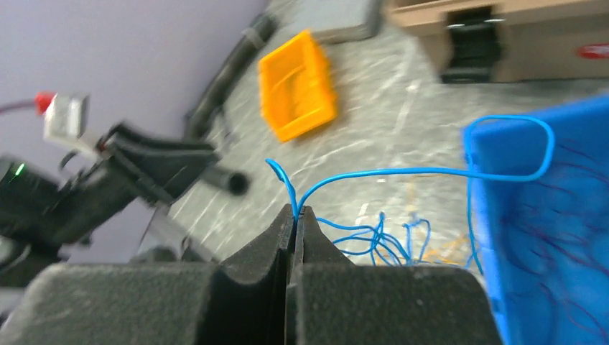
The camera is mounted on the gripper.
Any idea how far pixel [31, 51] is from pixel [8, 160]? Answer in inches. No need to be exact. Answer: 16 in
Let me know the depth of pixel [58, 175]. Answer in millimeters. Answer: 639 mm
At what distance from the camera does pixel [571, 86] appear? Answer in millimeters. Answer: 376 mm
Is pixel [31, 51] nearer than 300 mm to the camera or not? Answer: no
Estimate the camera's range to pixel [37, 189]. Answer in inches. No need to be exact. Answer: 12 in
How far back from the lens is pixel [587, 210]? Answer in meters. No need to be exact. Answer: 0.33 m
